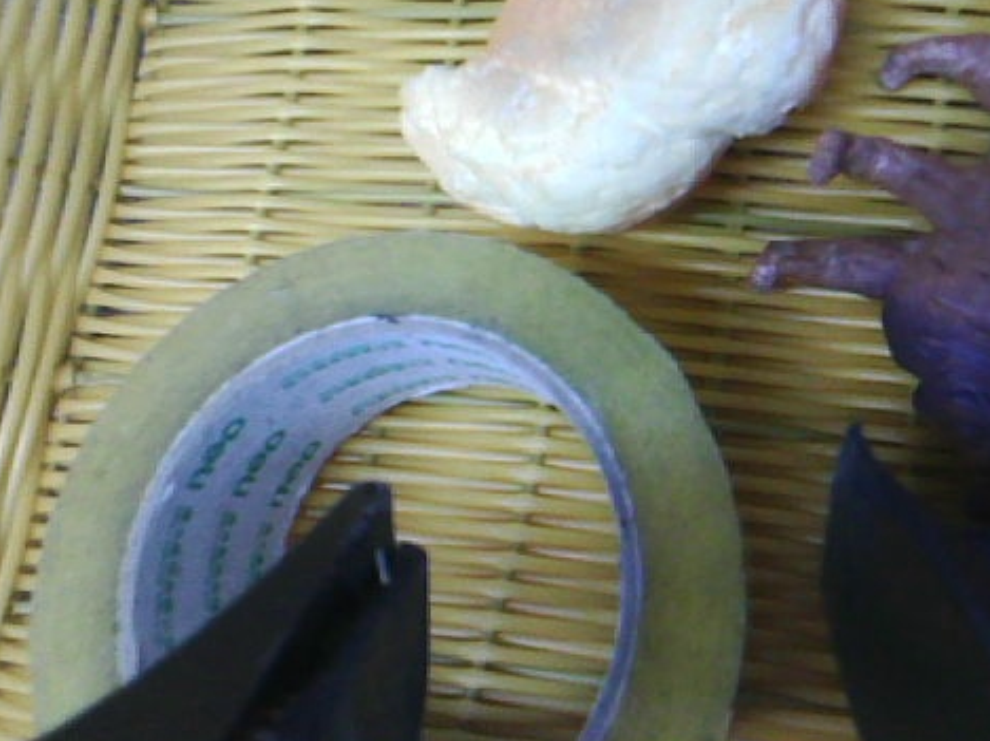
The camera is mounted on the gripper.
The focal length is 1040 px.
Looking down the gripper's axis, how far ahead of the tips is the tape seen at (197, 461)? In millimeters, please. 52 millimeters
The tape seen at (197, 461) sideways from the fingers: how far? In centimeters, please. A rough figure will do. left: 7 centimeters
